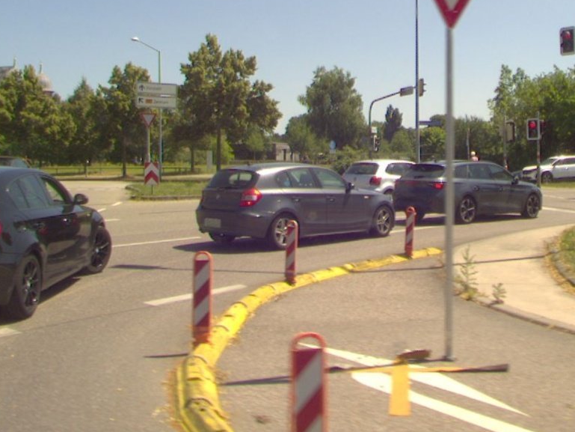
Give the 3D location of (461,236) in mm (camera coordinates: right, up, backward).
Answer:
(3473, -389, -14451)

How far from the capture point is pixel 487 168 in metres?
56.0

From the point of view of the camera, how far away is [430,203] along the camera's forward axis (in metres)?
16.4

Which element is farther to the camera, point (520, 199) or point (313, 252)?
point (520, 199)

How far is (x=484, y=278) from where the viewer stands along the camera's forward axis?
934cm

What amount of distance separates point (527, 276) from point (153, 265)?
5.11m

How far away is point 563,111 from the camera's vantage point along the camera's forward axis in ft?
162

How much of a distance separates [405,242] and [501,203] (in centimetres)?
526

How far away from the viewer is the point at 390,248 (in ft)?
40.3

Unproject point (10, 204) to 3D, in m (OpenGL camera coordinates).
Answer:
(-2.59, 0.12, -7.15)

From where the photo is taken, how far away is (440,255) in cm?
1152

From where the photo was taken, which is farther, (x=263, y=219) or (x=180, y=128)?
(x=180, y=128)

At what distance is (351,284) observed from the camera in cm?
908

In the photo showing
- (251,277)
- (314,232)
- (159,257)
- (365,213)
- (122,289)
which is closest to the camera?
(122,289)

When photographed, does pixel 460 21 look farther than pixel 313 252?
No

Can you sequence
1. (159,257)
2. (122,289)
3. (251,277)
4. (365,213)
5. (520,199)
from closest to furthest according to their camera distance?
(122,289) < (251,277) < (159,257) < (365,213) < (520,199)

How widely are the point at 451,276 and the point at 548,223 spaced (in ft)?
28.5

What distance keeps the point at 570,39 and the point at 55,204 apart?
74.6 ft

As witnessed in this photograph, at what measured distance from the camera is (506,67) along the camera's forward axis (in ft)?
174

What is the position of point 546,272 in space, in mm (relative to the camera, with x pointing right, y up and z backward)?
(3536, -736, -9819)

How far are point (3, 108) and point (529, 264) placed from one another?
58796mm

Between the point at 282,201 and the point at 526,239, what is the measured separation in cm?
471

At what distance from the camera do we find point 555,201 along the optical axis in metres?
26.6
